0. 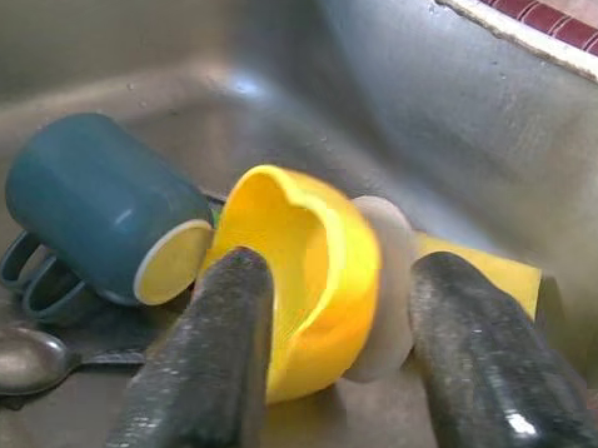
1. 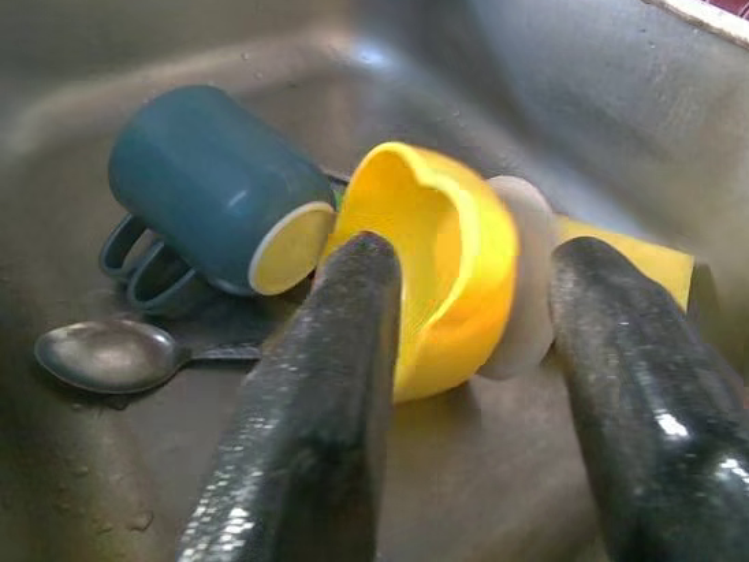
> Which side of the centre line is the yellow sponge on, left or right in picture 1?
right
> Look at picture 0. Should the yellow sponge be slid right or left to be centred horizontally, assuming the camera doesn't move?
left
